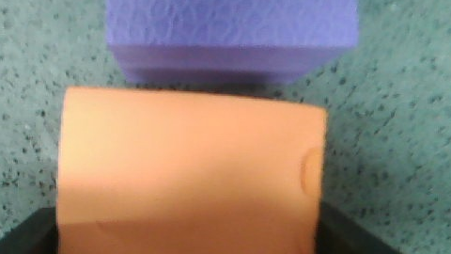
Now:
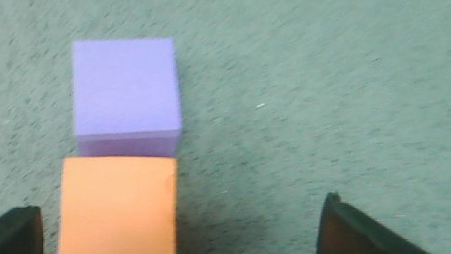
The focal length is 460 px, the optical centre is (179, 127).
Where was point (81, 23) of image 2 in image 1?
out of view
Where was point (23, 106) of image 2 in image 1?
out of view
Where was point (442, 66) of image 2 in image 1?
out of view
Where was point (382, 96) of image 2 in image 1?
out of view
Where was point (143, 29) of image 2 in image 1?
out of view
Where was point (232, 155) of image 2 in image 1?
[412, 83]
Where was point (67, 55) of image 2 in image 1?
out of view
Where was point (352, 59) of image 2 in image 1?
out of view
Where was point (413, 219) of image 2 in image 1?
out of view
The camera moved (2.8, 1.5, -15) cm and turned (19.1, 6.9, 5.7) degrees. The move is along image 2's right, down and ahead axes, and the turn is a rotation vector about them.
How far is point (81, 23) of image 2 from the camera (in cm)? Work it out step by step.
Match in image 1: out of view, so can't triangulate
Depth by eye ≈ 35.4 cm
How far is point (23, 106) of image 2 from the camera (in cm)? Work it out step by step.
Match in image 1: out of view, so can't triangulate
Depth by eye ≈ 32.3 cm
